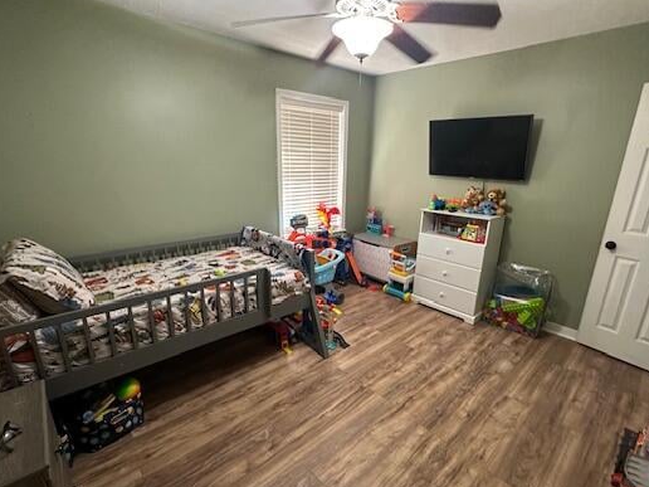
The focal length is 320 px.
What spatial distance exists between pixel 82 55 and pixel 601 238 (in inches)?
157

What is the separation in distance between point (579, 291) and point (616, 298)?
0.87 ft

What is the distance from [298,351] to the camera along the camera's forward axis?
8.14 ft

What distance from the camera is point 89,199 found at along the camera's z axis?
2.34 meters

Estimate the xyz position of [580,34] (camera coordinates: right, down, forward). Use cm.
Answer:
(193, -157, 236)

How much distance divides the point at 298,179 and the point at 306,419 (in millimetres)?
2428

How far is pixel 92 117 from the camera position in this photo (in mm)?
2260

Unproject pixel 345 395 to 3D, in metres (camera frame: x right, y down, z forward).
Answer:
(0.14, 0.99, 2.02)

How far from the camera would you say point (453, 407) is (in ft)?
6.32

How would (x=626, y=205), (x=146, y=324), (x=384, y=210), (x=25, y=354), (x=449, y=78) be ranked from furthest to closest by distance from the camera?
1. (x=384, y=210)
2. (x=449, y=78)
3. (x=626, y=205)
4. (x=146, y=324)
5. (x=25, y=354)

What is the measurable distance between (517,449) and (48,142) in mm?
3365

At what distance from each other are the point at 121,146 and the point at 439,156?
9.20ft

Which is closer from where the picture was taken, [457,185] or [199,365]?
[199,365]

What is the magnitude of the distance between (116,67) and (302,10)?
1.35m

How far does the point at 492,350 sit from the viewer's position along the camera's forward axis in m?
2.51

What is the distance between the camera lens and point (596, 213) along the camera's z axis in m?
2.45

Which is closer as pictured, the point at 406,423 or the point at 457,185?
the point at 406,423

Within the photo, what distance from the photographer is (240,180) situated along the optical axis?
3051 mm

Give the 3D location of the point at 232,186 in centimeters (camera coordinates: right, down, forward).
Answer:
(-86, -52, 301)

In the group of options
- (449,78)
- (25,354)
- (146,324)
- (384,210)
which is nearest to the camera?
(25,354)

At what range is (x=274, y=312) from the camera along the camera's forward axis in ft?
7.36

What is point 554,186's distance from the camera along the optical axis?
8.64 ft

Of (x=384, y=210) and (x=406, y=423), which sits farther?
(x=384, y=210)
